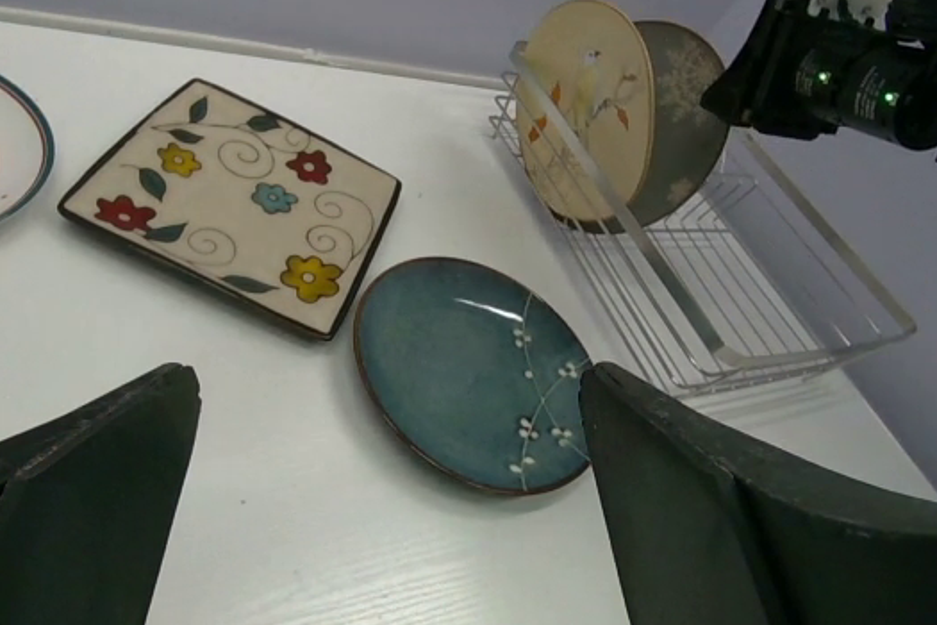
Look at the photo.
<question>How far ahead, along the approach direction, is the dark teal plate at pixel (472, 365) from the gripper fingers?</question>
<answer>Around 22.0 cm forward.</answer>
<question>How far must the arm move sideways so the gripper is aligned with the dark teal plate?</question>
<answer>Something like 5.1 cm right.</answer>
